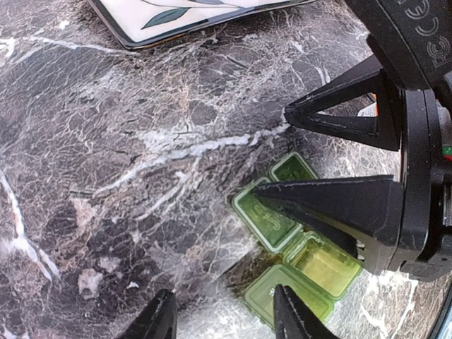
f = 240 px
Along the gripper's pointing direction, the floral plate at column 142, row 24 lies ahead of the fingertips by 0.084 m.
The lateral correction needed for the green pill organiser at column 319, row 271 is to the right.
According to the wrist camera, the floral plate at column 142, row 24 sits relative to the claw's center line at 0.117 m up.
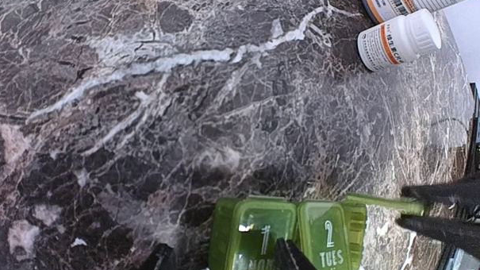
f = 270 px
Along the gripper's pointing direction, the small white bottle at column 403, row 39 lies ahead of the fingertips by 0.090 m.
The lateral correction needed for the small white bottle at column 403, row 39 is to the right.
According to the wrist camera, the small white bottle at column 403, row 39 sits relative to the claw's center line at 0.070 m up.
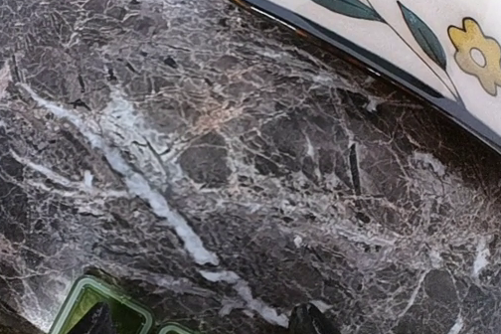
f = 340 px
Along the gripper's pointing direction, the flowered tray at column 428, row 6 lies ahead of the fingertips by 0.056 m.
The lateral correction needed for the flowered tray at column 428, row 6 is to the right.
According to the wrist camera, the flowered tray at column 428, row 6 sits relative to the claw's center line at 0.092 m up.
